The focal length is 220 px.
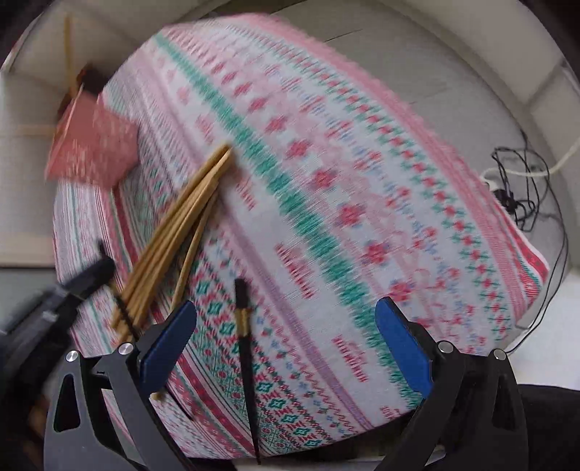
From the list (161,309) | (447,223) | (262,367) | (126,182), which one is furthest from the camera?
(126,182)

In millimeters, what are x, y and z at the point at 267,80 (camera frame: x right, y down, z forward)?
(-16, -134, 154)

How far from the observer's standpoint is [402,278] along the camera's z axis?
4.71 inches

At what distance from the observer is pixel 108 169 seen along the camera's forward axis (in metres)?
0.173

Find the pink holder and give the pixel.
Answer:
[94,144]

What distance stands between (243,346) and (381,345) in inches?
3.73

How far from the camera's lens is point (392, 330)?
8.9 cm

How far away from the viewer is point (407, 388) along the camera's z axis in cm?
11.2

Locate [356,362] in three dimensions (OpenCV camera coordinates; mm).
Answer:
(45, 80, 124)

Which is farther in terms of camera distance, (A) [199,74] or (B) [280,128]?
(A) [199,74]

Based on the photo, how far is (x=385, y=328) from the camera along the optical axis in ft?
0.314

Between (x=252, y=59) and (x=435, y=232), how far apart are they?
213 millimetres

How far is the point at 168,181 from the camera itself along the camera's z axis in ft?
0.577

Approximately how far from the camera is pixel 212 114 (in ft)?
0.547

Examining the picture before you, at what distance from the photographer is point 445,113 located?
34.8 cm

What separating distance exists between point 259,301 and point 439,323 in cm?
12.0

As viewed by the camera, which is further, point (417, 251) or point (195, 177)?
point (195, 177)

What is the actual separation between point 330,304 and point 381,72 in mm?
546
